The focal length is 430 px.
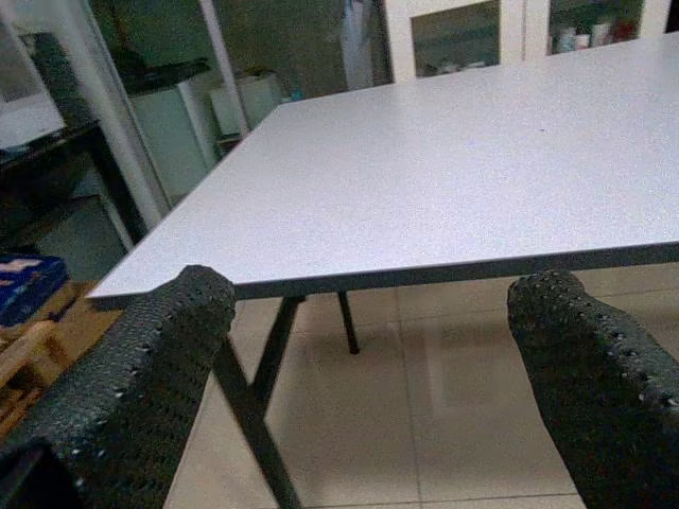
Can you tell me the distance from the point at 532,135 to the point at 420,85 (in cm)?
38.9

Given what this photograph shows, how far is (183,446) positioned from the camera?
77 millimetres

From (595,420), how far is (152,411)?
0.235 feet

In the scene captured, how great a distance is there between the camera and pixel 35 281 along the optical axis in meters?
1.08

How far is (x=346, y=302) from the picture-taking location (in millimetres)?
1198

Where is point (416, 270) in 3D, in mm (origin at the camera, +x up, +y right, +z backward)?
(-14, 58, -321)

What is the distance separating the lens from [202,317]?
85mm

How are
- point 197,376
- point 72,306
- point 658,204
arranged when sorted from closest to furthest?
point 197,376 → point 658,204 → point 72,306

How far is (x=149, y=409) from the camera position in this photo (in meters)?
0.06

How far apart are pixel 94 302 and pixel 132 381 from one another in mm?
378

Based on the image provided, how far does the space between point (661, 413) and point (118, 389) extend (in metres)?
0.07

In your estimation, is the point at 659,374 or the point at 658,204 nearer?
the point at 659,374

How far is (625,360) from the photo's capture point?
65 mm

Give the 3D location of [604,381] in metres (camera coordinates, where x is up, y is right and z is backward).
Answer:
(-0.021, 0.043, -0.068)

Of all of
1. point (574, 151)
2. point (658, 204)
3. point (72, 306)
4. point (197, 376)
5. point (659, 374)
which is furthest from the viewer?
point (72, 306)

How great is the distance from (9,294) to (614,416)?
1.26m

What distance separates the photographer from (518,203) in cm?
37.3

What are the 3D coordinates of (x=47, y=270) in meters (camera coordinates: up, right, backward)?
(-0.050, -0.776, -1.122)

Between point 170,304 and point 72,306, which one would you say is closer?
point 170,304

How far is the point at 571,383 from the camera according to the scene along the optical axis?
0.08m

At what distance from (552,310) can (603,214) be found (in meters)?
0.30

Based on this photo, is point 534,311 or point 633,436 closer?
point 633,436

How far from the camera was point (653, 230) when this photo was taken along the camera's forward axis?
29.8 cm
